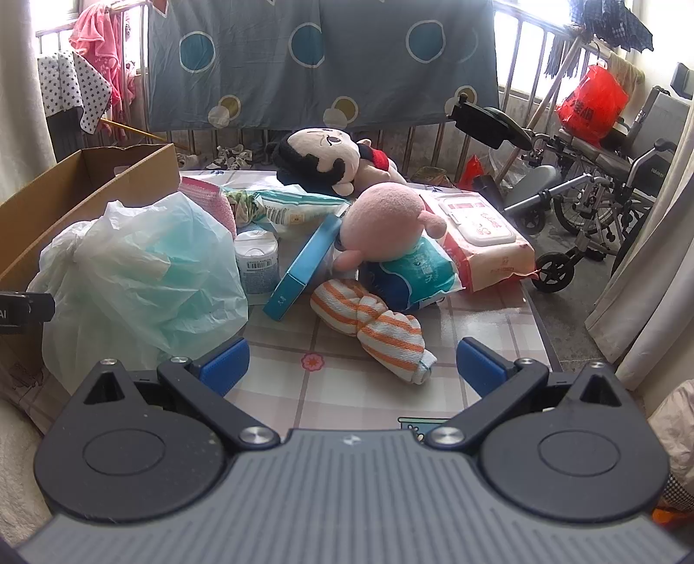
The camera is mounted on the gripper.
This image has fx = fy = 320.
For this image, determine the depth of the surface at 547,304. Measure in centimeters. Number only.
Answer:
100.6
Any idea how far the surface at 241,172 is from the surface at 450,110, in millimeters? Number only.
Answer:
1215
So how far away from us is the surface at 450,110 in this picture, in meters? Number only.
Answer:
1.417
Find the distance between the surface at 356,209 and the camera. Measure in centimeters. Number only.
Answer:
33.6
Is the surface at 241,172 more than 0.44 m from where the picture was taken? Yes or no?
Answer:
Yes.
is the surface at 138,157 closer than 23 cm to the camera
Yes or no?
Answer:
No.
